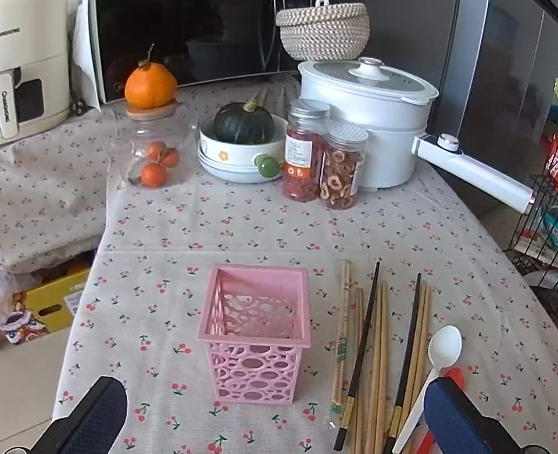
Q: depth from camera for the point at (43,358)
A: 61.9 cm
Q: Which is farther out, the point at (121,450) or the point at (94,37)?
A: The point at (94,37)
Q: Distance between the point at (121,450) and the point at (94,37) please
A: 60.5 cm
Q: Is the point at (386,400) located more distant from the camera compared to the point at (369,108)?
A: No
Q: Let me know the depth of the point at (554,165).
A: 48.9 cm
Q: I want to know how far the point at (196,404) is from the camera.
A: 28.6 cm
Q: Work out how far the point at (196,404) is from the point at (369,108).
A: 44.5 cm
